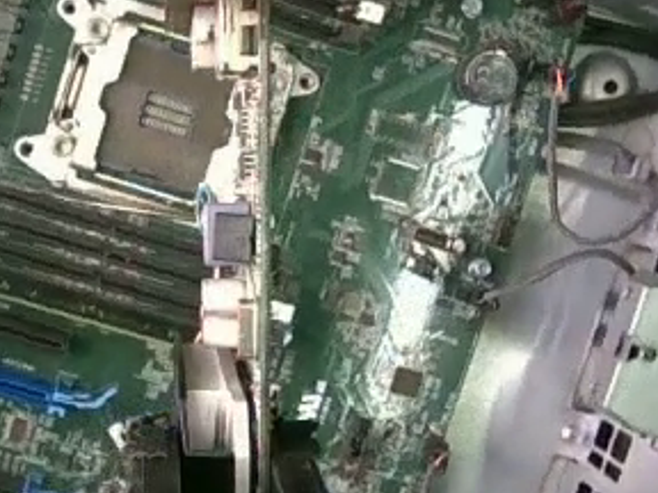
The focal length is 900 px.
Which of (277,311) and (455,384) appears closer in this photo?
(277,311)

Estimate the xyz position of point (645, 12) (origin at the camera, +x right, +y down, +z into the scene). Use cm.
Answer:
(11.4, -8.6, 34.5)

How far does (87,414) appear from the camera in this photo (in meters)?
0.344

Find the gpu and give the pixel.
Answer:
(225, 254)

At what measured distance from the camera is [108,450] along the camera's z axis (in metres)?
0.347

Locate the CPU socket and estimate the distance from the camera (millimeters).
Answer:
(154, 103), 331 millimeters

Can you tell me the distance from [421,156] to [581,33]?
7.9 cm

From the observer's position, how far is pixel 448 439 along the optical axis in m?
0.384

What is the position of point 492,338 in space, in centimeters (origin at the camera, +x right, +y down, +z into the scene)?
(6.4, 3.7, 38.1)

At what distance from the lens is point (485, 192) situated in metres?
0.362

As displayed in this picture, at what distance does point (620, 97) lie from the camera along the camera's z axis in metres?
0.383

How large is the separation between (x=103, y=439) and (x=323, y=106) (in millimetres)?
155

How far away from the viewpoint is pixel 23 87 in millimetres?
322

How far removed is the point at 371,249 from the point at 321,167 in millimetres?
38

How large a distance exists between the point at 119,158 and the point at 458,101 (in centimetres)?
13.1

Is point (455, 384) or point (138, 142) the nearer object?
point (138, 142)

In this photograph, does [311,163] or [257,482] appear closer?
[257,482]

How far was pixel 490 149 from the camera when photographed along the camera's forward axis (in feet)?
1.183

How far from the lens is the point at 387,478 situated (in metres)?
0.369
